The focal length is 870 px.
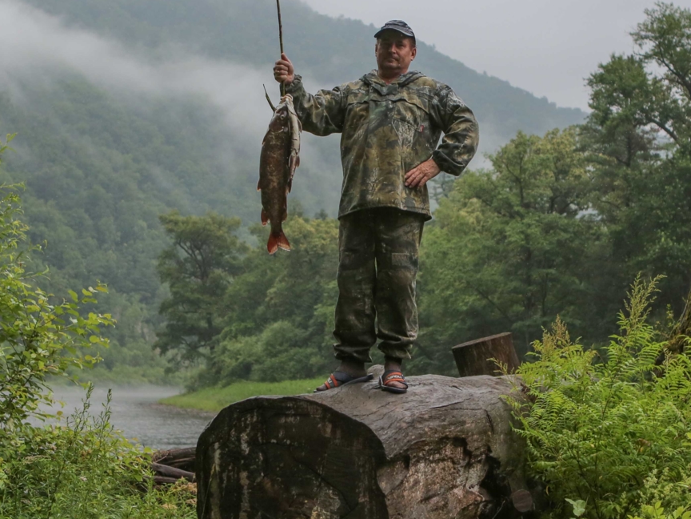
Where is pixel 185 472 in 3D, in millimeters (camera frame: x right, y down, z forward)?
(-1937, 2577, 10539)

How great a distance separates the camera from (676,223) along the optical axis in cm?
3562

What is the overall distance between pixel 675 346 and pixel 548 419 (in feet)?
12.6

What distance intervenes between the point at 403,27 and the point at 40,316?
3.98m

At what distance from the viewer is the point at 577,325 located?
129 feet

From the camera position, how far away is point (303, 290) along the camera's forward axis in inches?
2502

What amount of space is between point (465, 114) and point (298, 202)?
70845 millimetres

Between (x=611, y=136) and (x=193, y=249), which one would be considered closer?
(x=611, y=136)

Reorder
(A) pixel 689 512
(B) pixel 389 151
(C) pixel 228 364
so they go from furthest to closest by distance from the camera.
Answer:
(C) pixel 228 364 > (B) pixel 389 151 > (A) pixel 689 512

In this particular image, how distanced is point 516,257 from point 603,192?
5.27m

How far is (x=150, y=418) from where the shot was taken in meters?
35.5

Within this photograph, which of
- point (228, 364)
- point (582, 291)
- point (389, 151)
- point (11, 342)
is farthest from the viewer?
point (228, 364)

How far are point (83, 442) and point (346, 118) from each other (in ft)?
12.2

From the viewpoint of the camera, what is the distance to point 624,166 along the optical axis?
1606 inches

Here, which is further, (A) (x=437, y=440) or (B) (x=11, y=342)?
(B) (x=11, y=342)

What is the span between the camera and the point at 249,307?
6903 centimetres

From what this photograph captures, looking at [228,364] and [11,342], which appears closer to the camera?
[11,342]

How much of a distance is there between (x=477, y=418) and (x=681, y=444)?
1279 millimetres

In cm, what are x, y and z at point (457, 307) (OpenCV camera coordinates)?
(529, 224, 4219)

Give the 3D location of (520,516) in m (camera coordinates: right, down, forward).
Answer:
(1.15, 1.70, 5.99)

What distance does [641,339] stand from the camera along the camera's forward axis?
638cm

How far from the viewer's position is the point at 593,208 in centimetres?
4273

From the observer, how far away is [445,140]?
20.1 ft
